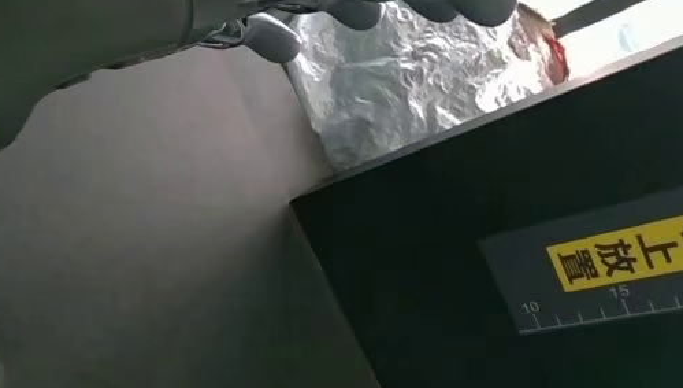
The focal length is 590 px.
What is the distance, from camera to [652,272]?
228mm

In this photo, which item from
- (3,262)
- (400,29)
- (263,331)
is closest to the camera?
(3,262)

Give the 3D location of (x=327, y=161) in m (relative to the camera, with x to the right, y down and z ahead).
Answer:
(-0.008, -0.020, 0.354)

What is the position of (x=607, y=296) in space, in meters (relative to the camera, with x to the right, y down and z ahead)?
(0.110, 0.042, 0.241)

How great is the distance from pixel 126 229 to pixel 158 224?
0.048 ft

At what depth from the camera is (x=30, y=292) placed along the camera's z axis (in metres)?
0.203

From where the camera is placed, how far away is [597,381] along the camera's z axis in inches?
10.07

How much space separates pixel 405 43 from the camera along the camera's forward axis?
1.276ft

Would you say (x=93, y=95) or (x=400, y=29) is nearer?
(x=93, y=95)

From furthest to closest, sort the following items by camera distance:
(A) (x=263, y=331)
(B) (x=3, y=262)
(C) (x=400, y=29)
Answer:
(C) (x=400, y=29)
(A) (x=263, y=331)
(B) (x=3, y=262)

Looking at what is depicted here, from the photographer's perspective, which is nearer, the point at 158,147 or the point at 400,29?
the point at 158,147

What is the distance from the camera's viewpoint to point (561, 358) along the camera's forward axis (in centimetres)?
26.1

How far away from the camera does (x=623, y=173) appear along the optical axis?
0.726 feet

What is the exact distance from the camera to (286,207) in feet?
1.031

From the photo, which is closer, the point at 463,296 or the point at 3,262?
the point at 3,262

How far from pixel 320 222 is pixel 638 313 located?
15.5 centimetres

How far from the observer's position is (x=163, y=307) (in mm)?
240

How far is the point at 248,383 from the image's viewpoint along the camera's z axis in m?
0.260

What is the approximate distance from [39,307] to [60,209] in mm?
36

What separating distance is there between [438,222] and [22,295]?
0.551ft

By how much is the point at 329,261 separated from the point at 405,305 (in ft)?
0.154

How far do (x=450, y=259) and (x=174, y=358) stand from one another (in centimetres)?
12.7

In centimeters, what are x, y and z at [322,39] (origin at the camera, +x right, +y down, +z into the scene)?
(-1.2, -9.9, 37.3)
